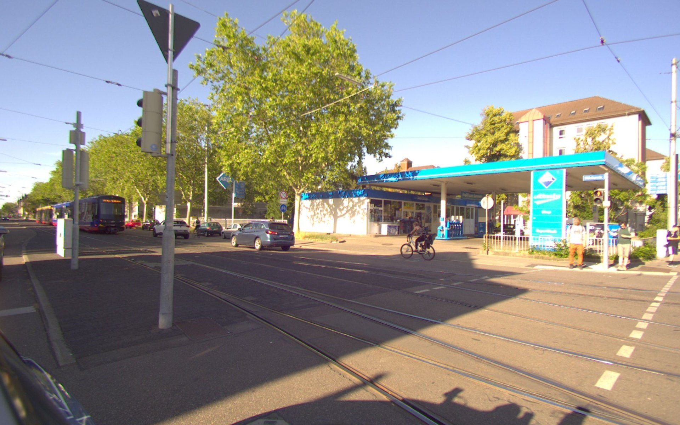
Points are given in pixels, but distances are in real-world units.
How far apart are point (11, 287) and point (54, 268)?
265 cm

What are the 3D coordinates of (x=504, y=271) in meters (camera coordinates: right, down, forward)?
(5.56, 1.92, 11.54)

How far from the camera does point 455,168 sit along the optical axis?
24023 mm

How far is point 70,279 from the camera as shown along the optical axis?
28.5ft

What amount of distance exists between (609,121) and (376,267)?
5750 centimetres

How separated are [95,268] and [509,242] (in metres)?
16.3

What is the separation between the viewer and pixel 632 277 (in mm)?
10812

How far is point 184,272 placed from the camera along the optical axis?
9.84 metres

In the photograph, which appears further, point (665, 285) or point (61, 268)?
point (61, 268)

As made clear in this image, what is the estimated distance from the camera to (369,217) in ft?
99.8

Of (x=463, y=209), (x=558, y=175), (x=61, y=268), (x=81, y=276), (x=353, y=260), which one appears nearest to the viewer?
(x=81, y=276)

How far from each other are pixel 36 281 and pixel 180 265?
3.69 meters

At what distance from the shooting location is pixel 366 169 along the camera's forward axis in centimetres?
6939

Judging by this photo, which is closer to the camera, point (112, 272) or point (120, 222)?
point (112, 272)

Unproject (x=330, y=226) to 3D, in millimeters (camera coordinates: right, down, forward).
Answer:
(-436, 1357, 33430)

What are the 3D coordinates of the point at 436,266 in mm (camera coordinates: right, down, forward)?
(3637, 1918, 12644)

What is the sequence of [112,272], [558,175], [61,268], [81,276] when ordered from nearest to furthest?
[81,276], [112,272], [61,268], [558,175]

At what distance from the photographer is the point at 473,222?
1722 inches

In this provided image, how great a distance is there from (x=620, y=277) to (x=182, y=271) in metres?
13.0

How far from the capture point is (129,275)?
9.38 metres

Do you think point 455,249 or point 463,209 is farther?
point 463,209

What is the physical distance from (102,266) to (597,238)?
729 inches

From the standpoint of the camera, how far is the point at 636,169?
3294 centimetres
